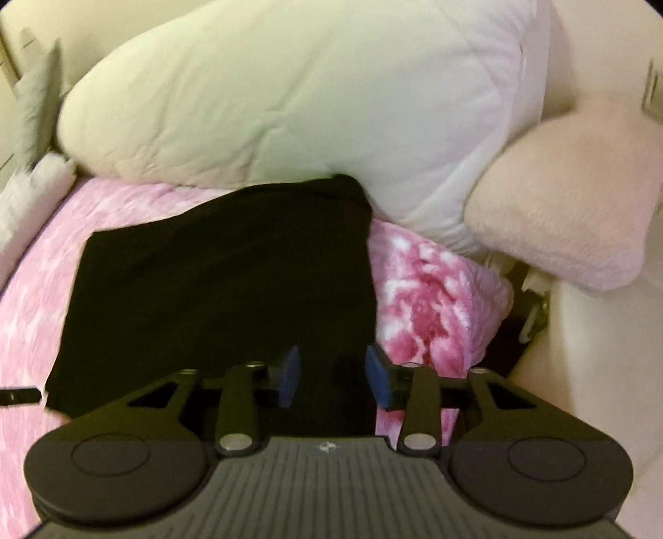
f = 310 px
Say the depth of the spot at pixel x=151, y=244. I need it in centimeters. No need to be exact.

28 centimeters

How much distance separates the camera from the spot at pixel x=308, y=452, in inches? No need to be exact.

2 inches

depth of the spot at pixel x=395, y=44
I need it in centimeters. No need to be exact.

19 centimeters

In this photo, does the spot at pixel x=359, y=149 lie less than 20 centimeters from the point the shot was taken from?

no

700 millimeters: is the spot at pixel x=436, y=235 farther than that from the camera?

no

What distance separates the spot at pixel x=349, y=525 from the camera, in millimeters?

36 millimeters

